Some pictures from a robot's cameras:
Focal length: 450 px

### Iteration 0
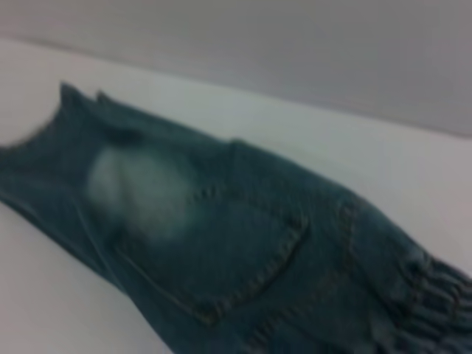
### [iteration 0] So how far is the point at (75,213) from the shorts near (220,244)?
160 mm.


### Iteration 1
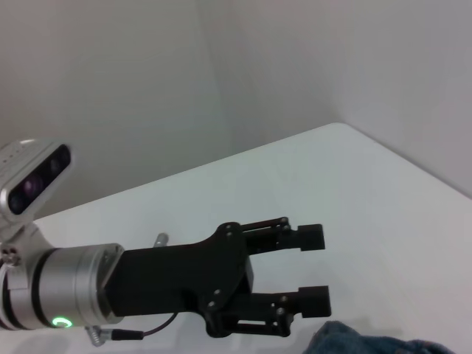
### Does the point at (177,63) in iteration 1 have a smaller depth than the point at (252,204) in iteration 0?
No.

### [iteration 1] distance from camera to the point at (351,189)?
577 mm.

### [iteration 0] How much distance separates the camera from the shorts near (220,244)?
369 mm.

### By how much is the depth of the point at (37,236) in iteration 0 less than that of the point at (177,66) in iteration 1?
766 mm.

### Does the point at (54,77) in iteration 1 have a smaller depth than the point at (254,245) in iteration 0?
No.

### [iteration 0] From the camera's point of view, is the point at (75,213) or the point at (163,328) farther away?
The point at (75,213).

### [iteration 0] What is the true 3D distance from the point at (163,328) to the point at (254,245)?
94 mm.

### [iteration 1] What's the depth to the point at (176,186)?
680 mm.

